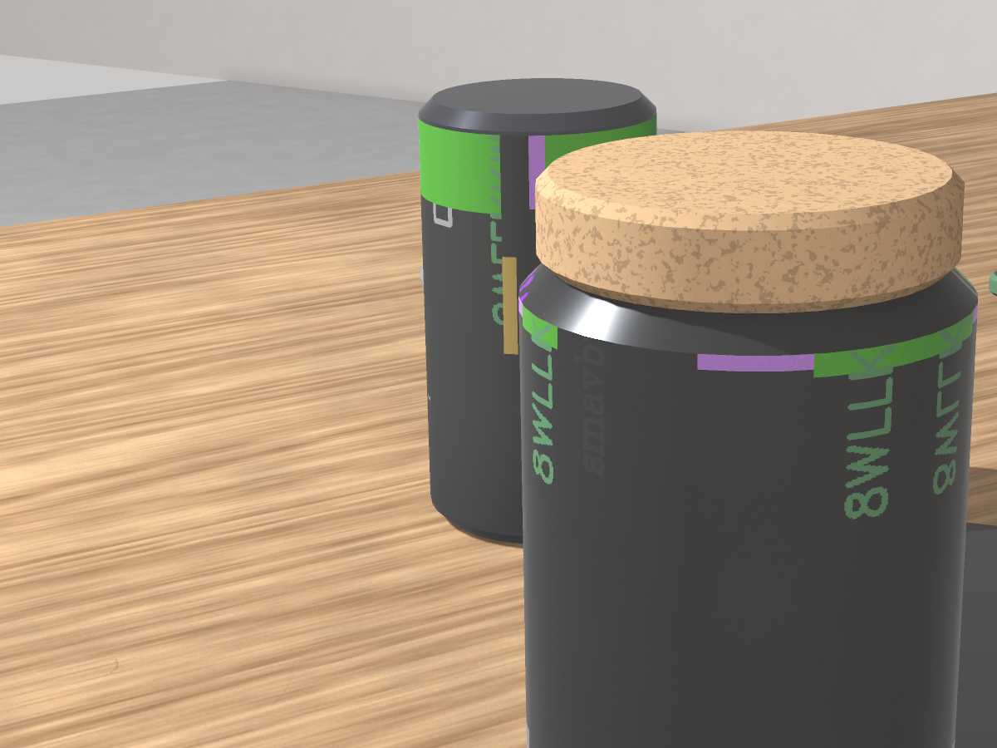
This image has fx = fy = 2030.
**Question:** What's the z-distance of the spot at (712,245) from the camera? Tell me briefly.
**Answer:** 294 millimetres from the camera.

**Question:** Between the spot at (813,738) and the spot at (994,517), what's closest to the camera? Tell me briefly.
**Answer:** I'd say the spot at (813,738).

**Question:** Is the jar at (745,444) out past 210 millimetres from the camera?
**Answer:** yes

